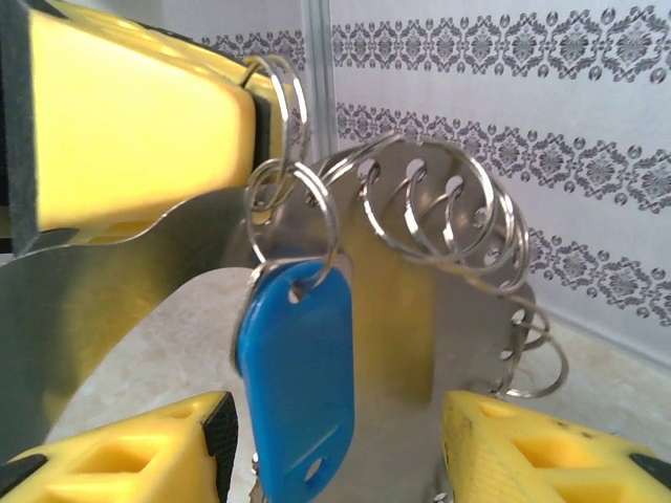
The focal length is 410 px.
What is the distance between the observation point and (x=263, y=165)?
0.211 ft

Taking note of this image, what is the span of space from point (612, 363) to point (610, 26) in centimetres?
38.0

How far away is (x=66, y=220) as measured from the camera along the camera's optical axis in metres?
0.068

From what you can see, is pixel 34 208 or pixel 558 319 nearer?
pixel 34 208

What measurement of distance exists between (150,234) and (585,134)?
0.554m

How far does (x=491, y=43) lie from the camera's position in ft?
1.766

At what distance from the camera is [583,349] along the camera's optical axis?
513 mm

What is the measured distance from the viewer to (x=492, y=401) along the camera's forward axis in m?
0.082

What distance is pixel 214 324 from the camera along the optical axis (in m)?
0.606

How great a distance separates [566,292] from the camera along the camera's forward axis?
57.4cm

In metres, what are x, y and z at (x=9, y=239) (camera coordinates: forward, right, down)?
(0.114, -0.091, -0.005)

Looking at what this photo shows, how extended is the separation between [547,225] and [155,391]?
55.4 centimetres

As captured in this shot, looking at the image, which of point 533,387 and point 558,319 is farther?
point 558,319

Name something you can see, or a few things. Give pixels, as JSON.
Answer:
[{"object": "thin silvery metal plate", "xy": [419, 315]}, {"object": "key", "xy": [299, 378]}]

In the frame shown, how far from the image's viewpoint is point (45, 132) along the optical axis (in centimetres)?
6.5

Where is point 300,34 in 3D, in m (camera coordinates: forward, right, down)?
(0.751, -0.065, -0.407)

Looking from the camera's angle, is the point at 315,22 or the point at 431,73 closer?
the point at 431,73
